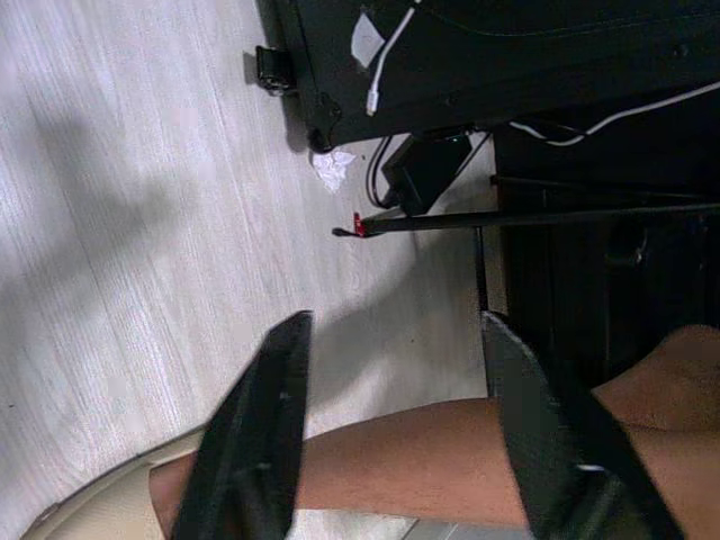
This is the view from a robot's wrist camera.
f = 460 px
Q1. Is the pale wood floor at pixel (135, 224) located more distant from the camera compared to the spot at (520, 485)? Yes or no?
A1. Yes.

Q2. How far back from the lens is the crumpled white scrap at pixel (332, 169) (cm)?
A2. About 76.4 cm from the camera.

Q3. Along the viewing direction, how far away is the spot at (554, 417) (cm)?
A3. 7.8 cm, roughly.

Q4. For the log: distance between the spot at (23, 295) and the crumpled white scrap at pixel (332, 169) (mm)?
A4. The distance is about 456 mm.

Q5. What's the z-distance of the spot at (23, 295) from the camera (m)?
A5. It's 0.484 m away.

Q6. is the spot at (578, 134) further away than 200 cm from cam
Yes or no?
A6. No.

